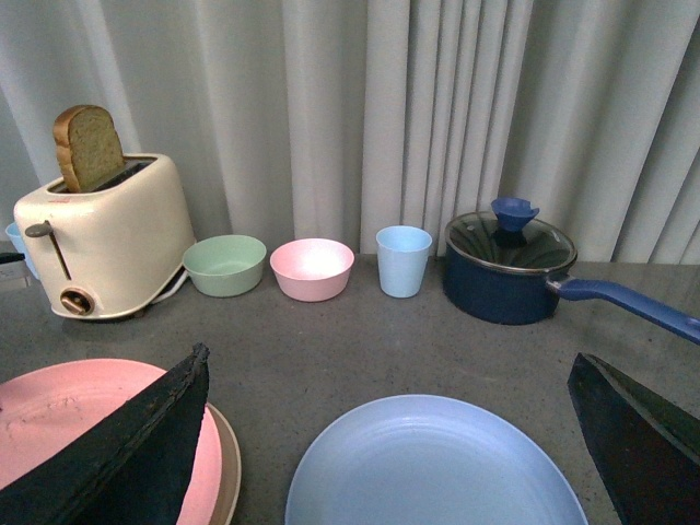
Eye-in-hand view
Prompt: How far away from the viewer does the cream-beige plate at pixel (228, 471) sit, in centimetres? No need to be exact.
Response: Roughly 35 centimetres.

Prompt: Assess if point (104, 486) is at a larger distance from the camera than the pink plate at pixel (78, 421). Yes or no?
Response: No.

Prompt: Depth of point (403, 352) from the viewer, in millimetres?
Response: Estimated at 504 millimetres.

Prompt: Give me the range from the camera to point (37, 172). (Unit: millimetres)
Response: Looks like 645 millimetres.

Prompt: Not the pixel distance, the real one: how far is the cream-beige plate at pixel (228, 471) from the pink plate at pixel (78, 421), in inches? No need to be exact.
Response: My estimate is 6 inches.

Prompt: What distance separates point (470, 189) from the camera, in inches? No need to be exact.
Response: Somewhere near 25 inches.

